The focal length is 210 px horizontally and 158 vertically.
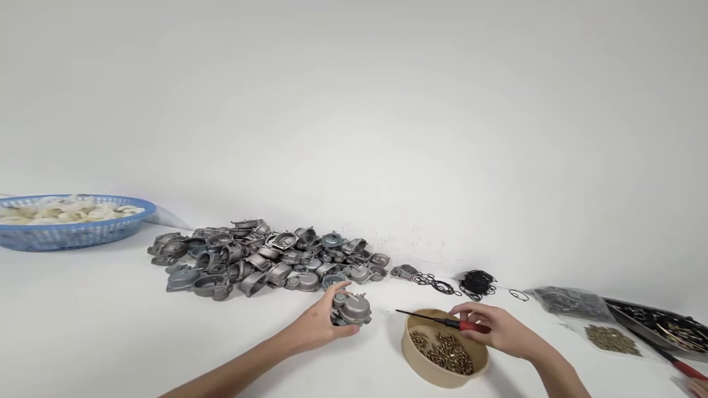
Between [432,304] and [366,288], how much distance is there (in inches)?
7.00

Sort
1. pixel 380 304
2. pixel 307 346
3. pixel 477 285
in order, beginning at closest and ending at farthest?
1. pixel 307 346
2. pixel 380 304
3. pixel 477 285

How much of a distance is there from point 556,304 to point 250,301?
0.84 meters

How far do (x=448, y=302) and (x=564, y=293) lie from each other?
16.00 inches

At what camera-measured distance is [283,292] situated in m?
0.46

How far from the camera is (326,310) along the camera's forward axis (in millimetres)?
329

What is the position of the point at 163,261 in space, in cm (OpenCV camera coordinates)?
(-43.4, 19.5, 49.7)

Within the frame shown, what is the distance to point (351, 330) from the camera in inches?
12.68

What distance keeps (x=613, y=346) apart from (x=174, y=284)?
1043 millimetres

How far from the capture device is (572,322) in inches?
20.13

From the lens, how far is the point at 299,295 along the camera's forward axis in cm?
46.3

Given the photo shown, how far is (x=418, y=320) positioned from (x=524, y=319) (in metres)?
0.33

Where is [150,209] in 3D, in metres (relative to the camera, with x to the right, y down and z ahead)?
(-0.579, 0.045, 0.633)

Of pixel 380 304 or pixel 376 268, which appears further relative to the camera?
pixel 376 268

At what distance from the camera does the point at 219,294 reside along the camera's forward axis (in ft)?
1.35

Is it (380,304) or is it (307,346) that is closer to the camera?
(307,346)

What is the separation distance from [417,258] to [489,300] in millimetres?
247

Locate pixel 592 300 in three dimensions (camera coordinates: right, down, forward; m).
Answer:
(0.727, 0.410, 0.549)

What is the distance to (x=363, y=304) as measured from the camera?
0.36m

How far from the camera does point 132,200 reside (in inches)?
26.05

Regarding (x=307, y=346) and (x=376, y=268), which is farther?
(x=376, y=268)

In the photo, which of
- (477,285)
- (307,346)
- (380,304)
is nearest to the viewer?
(307,346)

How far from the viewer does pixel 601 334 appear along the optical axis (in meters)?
0.48
